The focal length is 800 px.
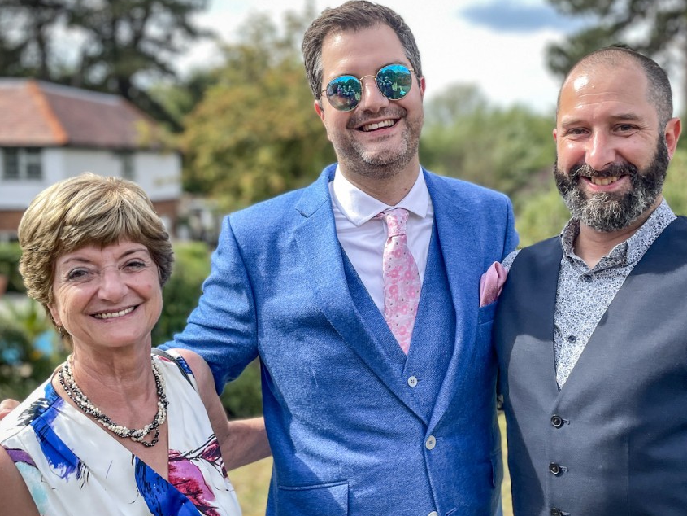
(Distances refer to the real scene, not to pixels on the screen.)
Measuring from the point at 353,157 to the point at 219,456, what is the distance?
0.95 metres

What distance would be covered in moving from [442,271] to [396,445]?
538 millimetres

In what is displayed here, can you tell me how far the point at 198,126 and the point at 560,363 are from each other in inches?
648

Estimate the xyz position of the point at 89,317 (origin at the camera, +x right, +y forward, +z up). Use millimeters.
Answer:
(-633, 2024, -149)

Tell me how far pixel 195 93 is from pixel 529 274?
35.3 metres

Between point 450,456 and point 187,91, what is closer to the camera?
point 450,456

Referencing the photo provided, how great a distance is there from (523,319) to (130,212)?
1.09m

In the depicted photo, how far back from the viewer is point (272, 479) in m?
2.52

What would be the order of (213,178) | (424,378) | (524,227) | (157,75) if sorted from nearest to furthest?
1. (424,378)
2. (524,227)
3. (213,178)
4. (157,75)

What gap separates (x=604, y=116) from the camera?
6.94 ft

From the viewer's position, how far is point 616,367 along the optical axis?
1936 millimetres

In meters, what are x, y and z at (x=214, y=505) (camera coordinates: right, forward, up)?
(-0.34, 2.10, -0.65)

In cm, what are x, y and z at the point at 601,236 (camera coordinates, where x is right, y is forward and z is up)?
(72, 219, 6)

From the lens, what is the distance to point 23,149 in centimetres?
2507

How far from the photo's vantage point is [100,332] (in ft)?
6.64

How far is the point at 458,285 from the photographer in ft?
7.70

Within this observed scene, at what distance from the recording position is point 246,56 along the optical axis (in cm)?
1764

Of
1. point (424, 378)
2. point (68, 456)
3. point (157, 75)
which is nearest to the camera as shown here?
point (68, 456)

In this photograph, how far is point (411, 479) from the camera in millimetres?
2204

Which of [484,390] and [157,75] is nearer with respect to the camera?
[484,390]

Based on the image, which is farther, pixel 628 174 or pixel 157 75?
pixel 157 75

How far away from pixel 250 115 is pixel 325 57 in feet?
47.5

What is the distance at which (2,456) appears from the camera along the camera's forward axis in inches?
71.7
